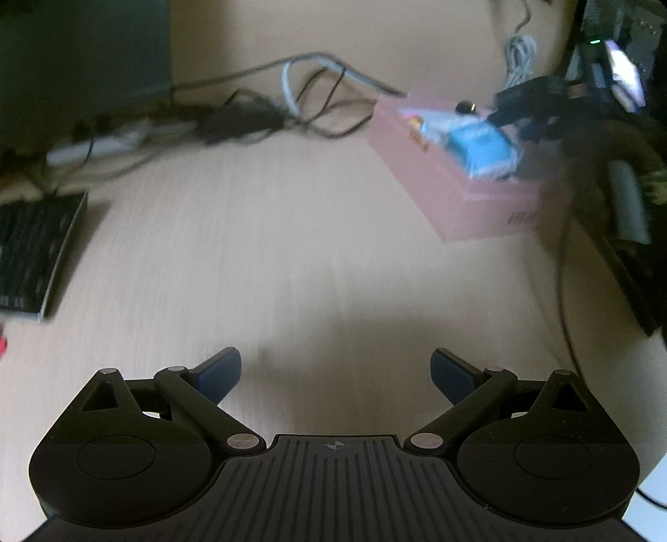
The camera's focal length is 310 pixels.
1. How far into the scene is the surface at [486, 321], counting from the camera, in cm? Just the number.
21.2
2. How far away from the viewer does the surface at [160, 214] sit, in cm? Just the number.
25.5
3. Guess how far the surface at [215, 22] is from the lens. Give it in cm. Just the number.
28.4
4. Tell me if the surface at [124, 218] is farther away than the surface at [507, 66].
no
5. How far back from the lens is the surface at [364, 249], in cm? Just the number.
24.7
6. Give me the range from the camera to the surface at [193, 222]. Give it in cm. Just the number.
25.0
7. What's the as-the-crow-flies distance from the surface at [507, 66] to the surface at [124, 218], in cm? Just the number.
57.2
